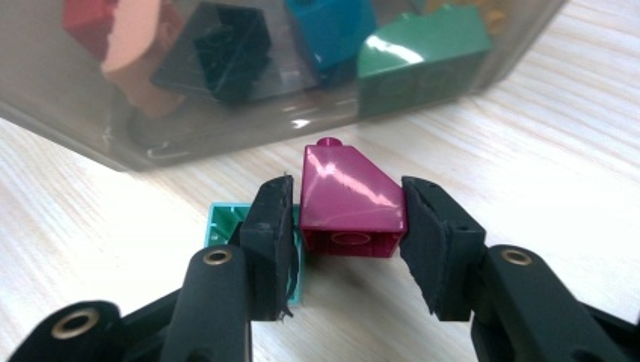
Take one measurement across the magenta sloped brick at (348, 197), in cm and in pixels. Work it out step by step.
True size ≈ 2.8 cm
Opposite edges: (301, 195), (404, 200)
Size in pixels = sqrt((404 - 301)^2 + (200 - 195)^2) = 103 px
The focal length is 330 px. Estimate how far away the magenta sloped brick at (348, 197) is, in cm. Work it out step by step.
Distance from the camera = focal length * true size / size in pixels = 330 * 2.8 / 103 = 9.0 cm
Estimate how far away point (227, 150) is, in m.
0.145
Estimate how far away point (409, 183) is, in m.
0.091
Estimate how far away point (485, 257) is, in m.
0.067
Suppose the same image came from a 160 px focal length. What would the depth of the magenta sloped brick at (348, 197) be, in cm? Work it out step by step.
Distance from the camera = focal length * true size / size in pixels = 160 * 2.8 / 103 = 4.3 cm
